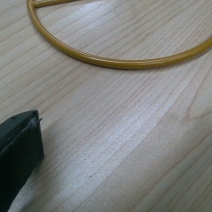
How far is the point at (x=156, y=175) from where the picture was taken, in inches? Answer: Roughly 3.5 in.
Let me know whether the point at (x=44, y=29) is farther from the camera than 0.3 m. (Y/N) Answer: N
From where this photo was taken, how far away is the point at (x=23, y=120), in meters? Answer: Roughly 0.074 m from the viewpoint.
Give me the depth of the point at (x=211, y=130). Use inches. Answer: I'd say 3.8 in.
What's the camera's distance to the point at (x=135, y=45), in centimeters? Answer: 12.6 cm or so.
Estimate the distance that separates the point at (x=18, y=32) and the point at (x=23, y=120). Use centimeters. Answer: That's roughly 9.0 cm.
